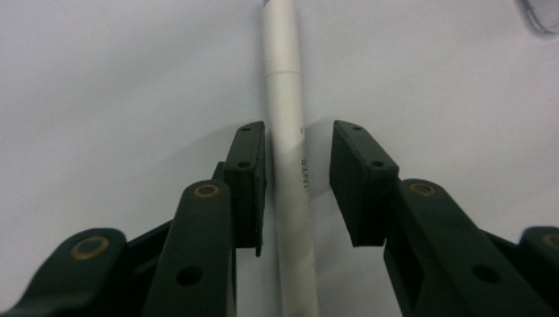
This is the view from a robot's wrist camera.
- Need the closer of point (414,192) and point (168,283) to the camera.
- point (168,283)
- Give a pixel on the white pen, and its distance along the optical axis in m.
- (284,132), 0.103 m
